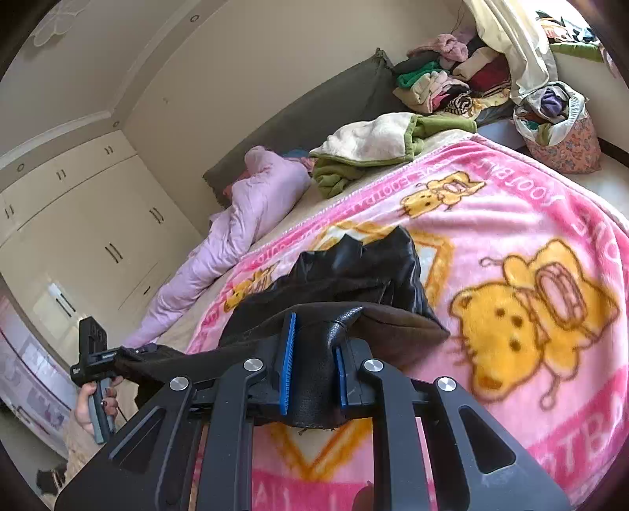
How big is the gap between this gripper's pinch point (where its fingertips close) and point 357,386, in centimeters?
6.0

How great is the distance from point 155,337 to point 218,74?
2.406 metres

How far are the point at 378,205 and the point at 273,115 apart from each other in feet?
6.357

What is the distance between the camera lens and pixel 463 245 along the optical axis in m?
0.328

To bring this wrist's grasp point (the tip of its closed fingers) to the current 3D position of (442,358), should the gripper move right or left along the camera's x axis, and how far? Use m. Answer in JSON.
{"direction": "right", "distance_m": 0.142}

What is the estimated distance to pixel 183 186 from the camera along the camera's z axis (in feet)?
8.586

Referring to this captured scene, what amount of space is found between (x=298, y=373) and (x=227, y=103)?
2.633 meters

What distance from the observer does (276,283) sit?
58.7 centimetres

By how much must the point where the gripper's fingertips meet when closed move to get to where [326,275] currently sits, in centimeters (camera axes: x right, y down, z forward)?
(2.5, -0.2, 34.7)

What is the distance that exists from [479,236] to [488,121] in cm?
135.5

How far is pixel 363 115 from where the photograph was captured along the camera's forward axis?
170.2 cm

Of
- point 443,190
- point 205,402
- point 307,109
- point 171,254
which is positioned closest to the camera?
point 205,402

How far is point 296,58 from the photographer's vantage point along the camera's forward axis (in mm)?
1655

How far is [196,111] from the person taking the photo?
6.713 ft

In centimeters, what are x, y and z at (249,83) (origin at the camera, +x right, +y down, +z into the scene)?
(-61.5, -169.8, 184.3)

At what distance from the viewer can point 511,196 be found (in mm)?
316

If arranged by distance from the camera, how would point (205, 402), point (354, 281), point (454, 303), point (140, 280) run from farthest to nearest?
1. point (140, 280)
2. point (354, 281)
3. point (454, 303)
4. point (205, 402)

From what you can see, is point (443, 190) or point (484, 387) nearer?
point (484, 387)

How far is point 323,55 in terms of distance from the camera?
1610 millimetres

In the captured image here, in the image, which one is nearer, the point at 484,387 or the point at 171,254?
the point at 484,387

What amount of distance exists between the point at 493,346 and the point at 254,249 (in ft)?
3.352

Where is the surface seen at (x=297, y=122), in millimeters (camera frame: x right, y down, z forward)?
(-134, -1187, 1884)

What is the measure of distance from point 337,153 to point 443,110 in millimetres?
905

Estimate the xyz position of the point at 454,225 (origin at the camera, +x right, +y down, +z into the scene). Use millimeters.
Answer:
(251, -58, 374)

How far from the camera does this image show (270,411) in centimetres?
6.5

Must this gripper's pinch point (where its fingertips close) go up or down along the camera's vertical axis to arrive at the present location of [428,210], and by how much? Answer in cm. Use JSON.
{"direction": "up", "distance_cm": 13.7}

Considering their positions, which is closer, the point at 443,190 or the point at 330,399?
the point at 330,399
